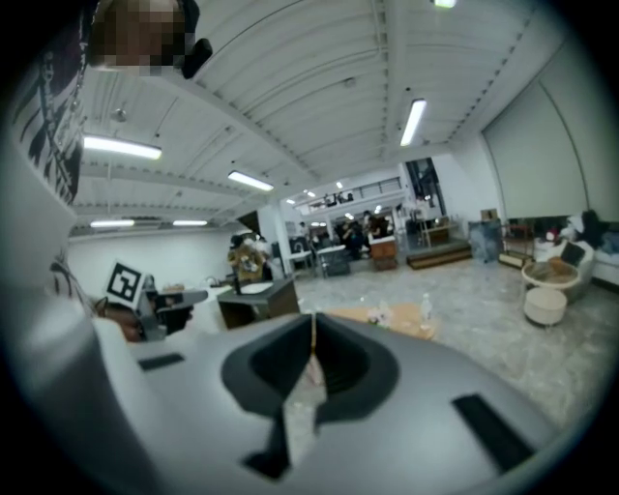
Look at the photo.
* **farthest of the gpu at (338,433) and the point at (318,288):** Not in this picture
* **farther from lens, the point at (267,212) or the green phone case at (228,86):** Not in frame
